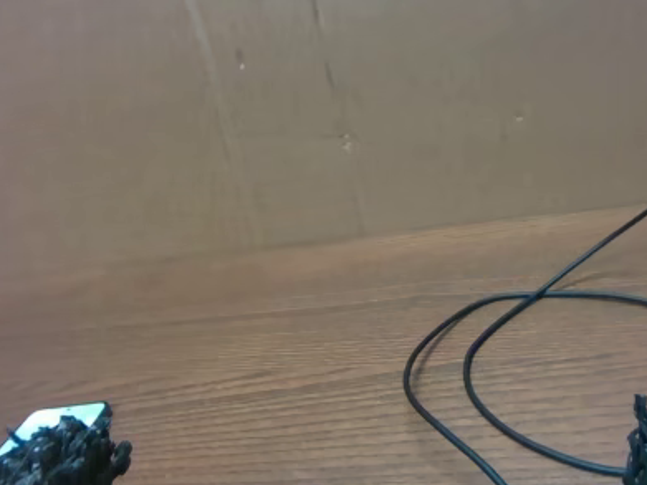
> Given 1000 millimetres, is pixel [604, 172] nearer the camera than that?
Yes.
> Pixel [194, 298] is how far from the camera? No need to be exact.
618 millimetres, roughly.
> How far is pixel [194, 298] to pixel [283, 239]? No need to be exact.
142 millimetres
